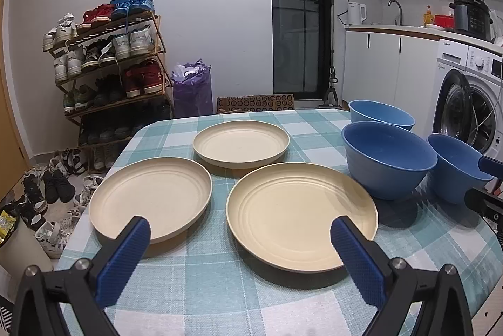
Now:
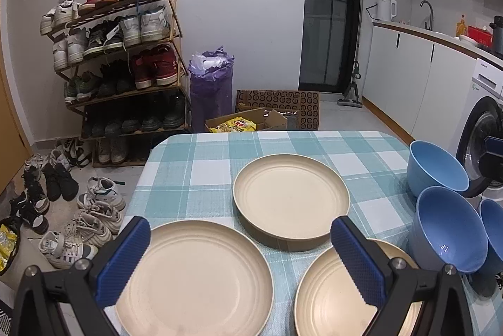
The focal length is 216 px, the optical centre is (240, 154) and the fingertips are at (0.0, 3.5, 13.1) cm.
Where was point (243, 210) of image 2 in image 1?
[200, 154]
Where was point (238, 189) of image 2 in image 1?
[198, 142]
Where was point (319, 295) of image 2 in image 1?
[254, 202]
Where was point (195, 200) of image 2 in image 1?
[165, 154]
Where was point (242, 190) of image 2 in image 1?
[201, 143]
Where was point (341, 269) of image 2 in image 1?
[278, 186]
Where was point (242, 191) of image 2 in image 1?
[201, 143]
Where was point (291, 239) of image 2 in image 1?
[235, 165]
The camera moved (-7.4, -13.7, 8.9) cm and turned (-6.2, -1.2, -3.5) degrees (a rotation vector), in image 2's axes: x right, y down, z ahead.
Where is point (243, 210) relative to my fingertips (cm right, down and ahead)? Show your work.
In image 1: (200, 154)
Lens distortion: small
Without the rotation = (200, 154) rotated by (6.2, 1.2, 3.5) degrees = (205, 128)
Parallax in y = 128 - 210 = -82 px
Pixels from centre = 128 - 154 = -26 px
Depth = (focal length * move down - pixels from centre * move ahead) / parallax = (216 * (-13.7) - (-26) * 8.9) / (-82) = (-2959.2 - (-231.4)) / (-82) = -2727.8 / (-82) = 33.3 cm
Right of the camera ≈ 0.4 cm
Down from the camera ≈ 8.8 cm
From the fingertips = (right, down, depth) - fingertips = (0.4, 8.8, 33.3) - (0.0, 3.5, 13.1) = (0.4, 5.3, 20.2) cm
Would closing now pinch that exact spot? no
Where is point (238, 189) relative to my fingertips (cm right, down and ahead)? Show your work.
In image 1: (198, 142)
Lens distortion: small
Without the rotation = (198, 142) rotated by (6.2, 1.2, 3.5) degrees = (204, 116)
Parallax in y = 116 - 189 = -73 px
Pixels from centre = 116 - 154 = -38 px
Depth = (focal length * move down - pixels from centre * move ahead) / parallax = (216 * (-13.7) - (-38) * 8.9) / (-73) = (-2959.2 - (-338.2)) / (-73) = -2621 / (-73) = 35.9 cm
Right of the camera = (x - centre x) * depth / focal length = (238 - 240) * 35.9 / 216 = -0.3 cm
Down from the camera = (y - centre y) * depth / focal length = (189 - 154) * 35.9 / 216 = 5.8 cm
From the fingertips = (right, down, depth) - fingertips = (-0.3, 5.8, 35.9) - (0.0, 3.5, 13.1) = (-0.3, 2.3, 22.8) cm
Would closing now pinch that exact spot? no
